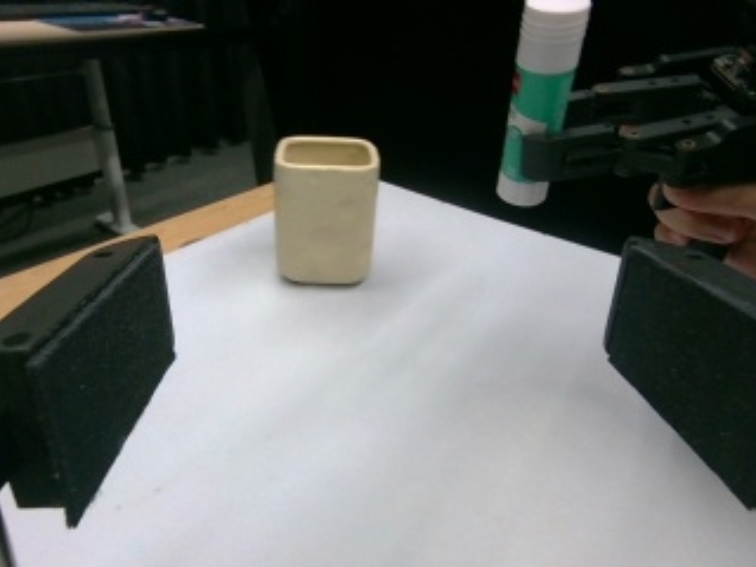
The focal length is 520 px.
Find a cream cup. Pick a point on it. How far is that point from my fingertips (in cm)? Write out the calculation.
Where the fingertips would meet: at (398, 293), depth ≈ 11.2 cm
Cream cup: at (324, 209), depth ≈ 39.9 cm
Forward = object depth − fingertip depth = 39.9 − 11.2 = 28.7 cm
Right of the fingertips ≈ -3.1 cm
Down from the fingertips ≈ -6.0 cm
Distance = √(forward² + right² + down²) = √(28.7² + (-3.1)² + (-6.0)²) = 29.5 cm
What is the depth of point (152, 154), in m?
2.36
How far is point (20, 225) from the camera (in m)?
1.91
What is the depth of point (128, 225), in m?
1.85
